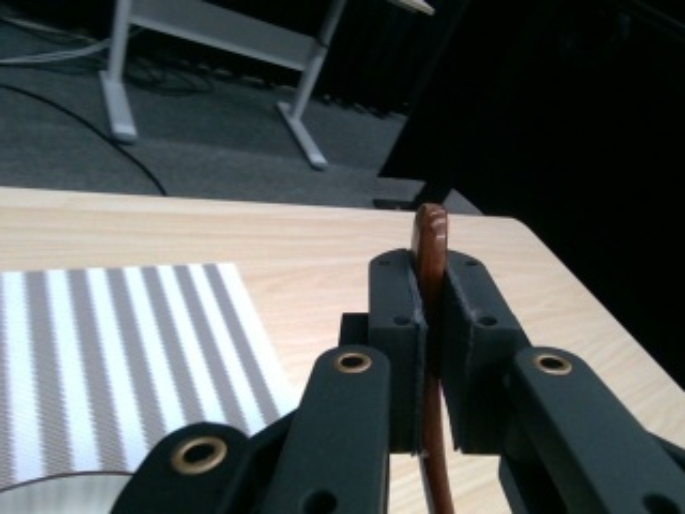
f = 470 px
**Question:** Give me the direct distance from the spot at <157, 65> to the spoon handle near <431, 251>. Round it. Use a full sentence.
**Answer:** distance from the spot at <157, 65> to the spoon handle near <431, 251> is roughly 233 centimetres

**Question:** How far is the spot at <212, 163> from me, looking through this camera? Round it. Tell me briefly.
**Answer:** The depth at the spot at <212, 163> is 172 centimetres.

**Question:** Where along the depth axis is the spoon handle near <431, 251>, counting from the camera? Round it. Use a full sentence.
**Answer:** The camera's distance to the spoon handle near <431, 251> comes out to 9 centimetres.

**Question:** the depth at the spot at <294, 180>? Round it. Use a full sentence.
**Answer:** The spot at <294, 180> has a depth from the camera of 185 centimetres.

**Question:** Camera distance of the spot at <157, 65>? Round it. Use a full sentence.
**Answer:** Along the camera's viewing axis, the spot at <157, 65> is 210 centimetres out.

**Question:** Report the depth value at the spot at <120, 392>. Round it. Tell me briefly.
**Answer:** The depth at the spot at <120, 392> is 28 centimetres.

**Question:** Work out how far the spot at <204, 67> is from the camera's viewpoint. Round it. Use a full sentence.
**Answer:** In camera coordinates, the spot at <204, 67> has a depth of 229 centimetres.

